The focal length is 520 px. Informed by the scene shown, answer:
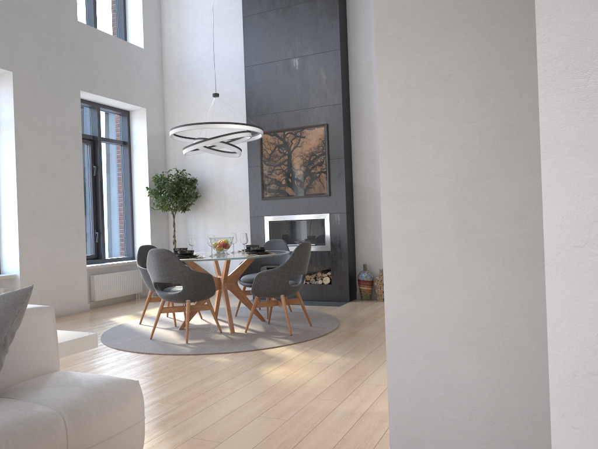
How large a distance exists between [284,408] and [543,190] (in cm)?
253

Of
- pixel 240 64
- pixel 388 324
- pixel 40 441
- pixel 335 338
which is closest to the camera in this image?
pixel 40 441

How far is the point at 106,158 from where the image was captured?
26.4ft

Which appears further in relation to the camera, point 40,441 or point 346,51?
point 346,51

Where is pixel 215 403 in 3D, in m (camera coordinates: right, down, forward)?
(-0.51, 1.08, 3.15)

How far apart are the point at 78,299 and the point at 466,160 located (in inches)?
243

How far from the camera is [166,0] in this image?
8.59 m

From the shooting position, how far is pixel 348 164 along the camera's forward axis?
23.3 feet

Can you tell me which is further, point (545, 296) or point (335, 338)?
point (335, 338)

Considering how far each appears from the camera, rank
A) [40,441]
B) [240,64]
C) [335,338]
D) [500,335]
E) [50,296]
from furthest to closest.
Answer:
[240,64], [50,296], [335,338], [500,335], [40,441]

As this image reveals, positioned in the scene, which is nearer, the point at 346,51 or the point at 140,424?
the point at 140,424

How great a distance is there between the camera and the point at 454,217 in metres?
2.05

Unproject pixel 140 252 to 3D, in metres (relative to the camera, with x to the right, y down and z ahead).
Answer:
(-1.82, 0.32, 5.93)

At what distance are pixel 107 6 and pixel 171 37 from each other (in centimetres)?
105

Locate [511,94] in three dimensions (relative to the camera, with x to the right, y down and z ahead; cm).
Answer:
(80, -49, 196)

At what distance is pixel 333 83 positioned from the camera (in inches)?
277

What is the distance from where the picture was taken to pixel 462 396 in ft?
6.71

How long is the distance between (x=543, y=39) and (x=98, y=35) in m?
7.74

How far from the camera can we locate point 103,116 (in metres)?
8.02

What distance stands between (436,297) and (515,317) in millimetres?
301

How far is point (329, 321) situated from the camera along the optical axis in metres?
5.61

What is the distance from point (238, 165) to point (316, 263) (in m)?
2.06

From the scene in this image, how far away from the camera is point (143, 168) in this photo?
8263mm
